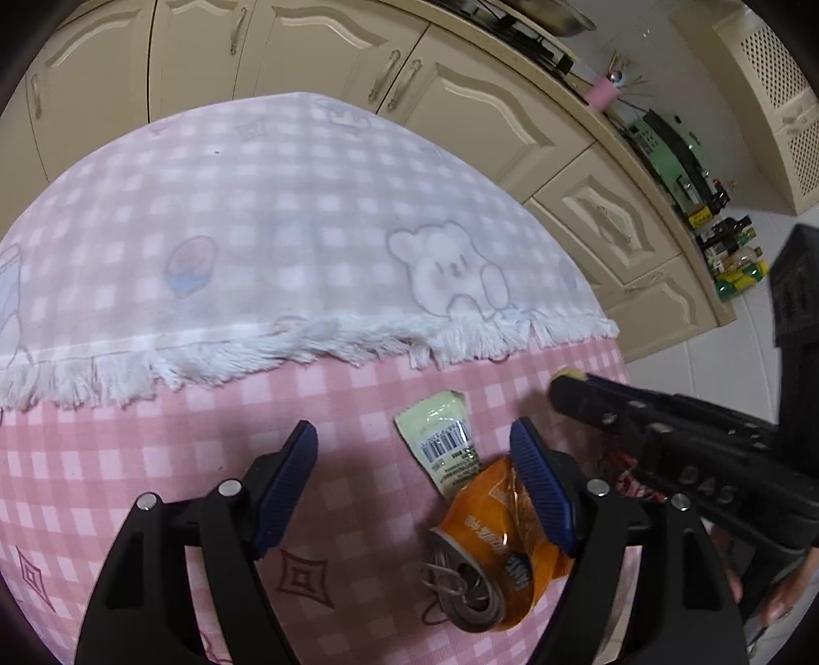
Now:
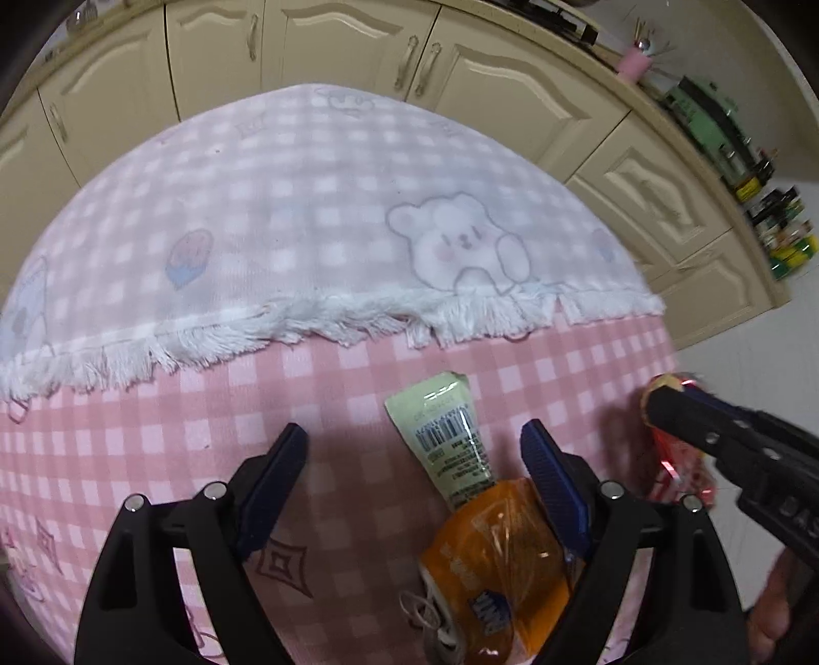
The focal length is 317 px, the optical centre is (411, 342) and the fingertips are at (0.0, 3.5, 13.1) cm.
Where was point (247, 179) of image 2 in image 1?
[250, 187]
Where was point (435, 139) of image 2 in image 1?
[426, 166]
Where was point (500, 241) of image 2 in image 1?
[484, 270]
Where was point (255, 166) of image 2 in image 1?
[258, 175]
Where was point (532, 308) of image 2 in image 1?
[512, 333]
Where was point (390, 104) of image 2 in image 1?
[384, 124]
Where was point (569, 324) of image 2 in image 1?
[541, 347]
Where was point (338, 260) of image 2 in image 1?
[345, 281]
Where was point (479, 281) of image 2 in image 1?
[468, 307]
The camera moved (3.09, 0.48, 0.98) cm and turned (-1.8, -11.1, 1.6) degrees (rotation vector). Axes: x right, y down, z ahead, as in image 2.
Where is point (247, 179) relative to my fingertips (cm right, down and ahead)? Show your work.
Match in image 1: (250, 187)
Lens distortion: too large to triangulate
Estimated depth: about 14.4 cm
Right of the camera: about -9.3 cm
Down from the camera: about -9.2 cm
From the fingertips = (right, down, depth) - fingertips = (-9.3, -9.2, 14.4) - (0.0, 3.5, 13.1) = (-9.3, -12.7, 1.3) cm
If I closed now, would that point be between the fingertips? no
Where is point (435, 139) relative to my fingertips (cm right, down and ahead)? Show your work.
Match in image 1: (426, 166)
Lens distortion: large, but it mostly cancels out here
Without the rotation = (426, 166) rotated by (1.8, 11.1, -1.6) degrees = (484, 146)
Disparity in x = 484 - 435 = 49 px
Pixels from centre = 484 - 411 = 73 px
Depth = (focal length * move right - pixels from centre * move ahead) / disparity = (317 * 3.09 - 73 * 0.98) / 49 = (979.53 - 71.54) / 49 = 907.99 / 49 = 18.5 cm
Right of the camera: about 1.6 cm
Down from the camera: about -13.9 cm
From the fingertips = (right, down, depth) - fingertips = (1.6, -13.9, 18.5) - (0.0, 3.5, 13.1) = (1.6, -17.4, 5.4) cm
If I closed now, would that point be between the fingertips? no
